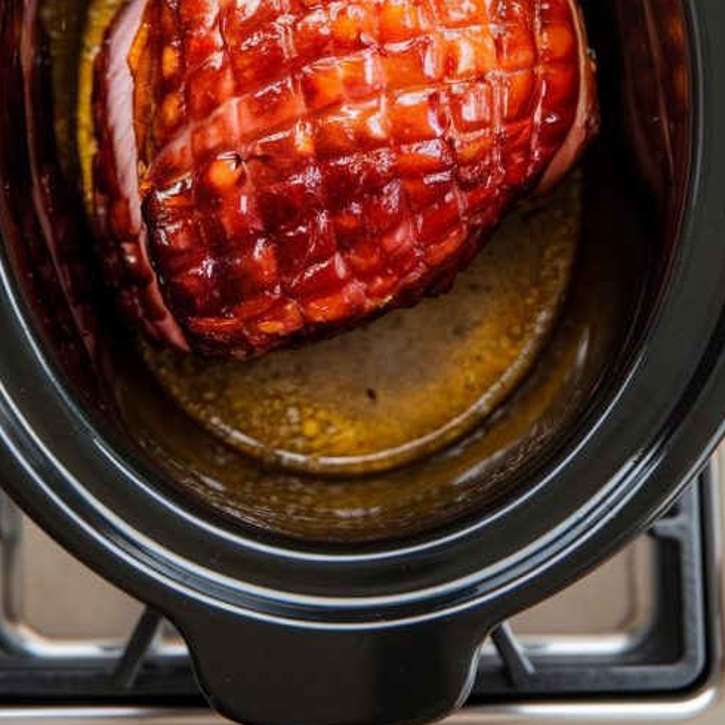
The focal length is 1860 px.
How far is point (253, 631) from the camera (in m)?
0.57
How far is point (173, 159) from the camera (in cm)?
64.6
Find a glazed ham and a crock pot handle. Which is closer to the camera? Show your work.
Glazed ham: pixel (335, 102), depth ≈ 62.9 cm
Crock pot handle: pixel (332, 670), depth ≈ 57.1 cm
Comparison: 57.1 < 62.9
Answer: crock pot handle
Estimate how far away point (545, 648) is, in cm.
71.1
